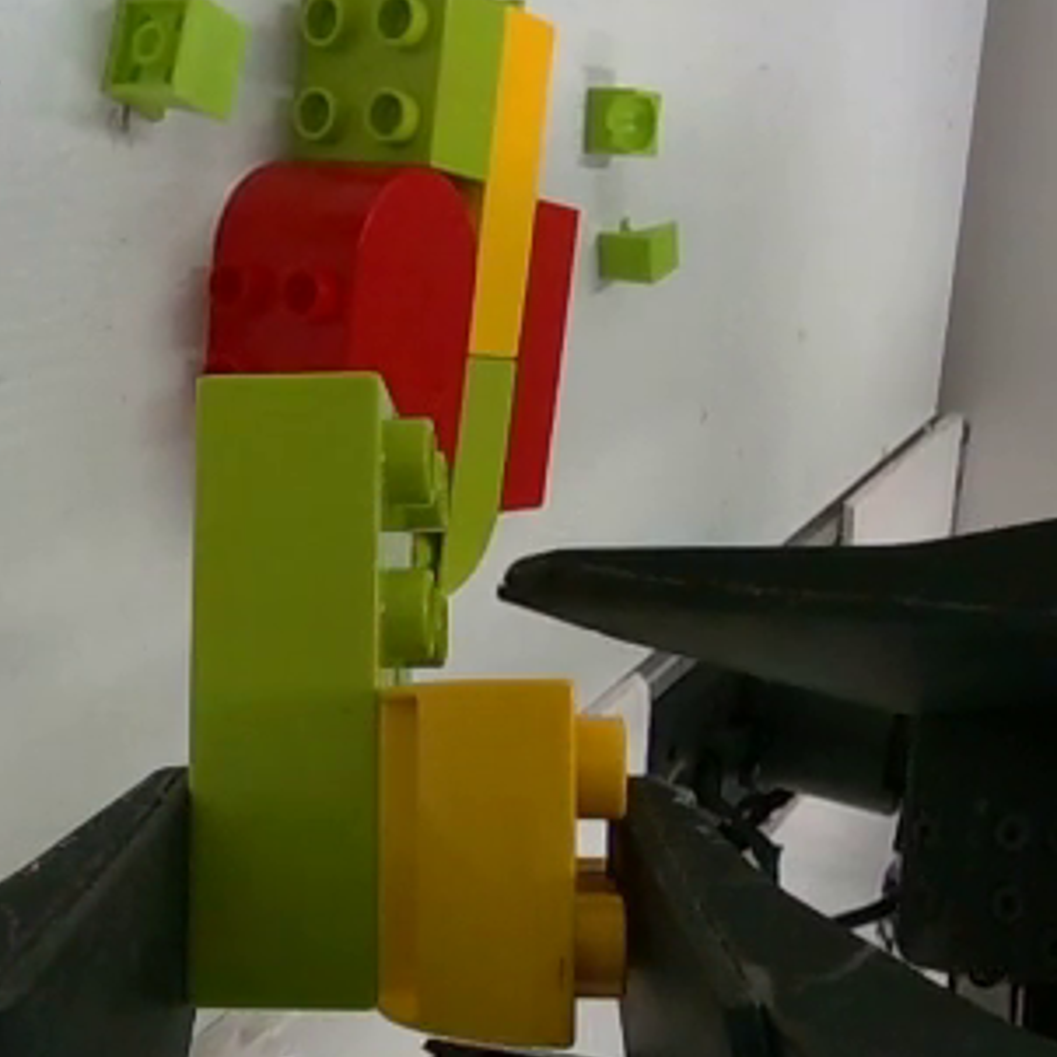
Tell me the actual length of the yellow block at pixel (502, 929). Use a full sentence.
In the real world, the longest dimension of the yellow block at pixel (502, 929) is about 32 mm.

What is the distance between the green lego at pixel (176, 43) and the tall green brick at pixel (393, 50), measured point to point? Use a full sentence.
The 3D distance between the green lego at pixel (176, 43) and the tall green brick at pixel (393, 50) comes to 46 mm.

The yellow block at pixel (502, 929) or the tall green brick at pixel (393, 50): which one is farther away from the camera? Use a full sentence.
Of the yellow block at pixel (502, 929) and the tall green brick at pixel (393, 50), the more distant from the viewpoint is the tall green brick.

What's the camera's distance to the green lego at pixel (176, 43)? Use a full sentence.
The green lego at pixel (176, 43) sits 208 mm from the camera.

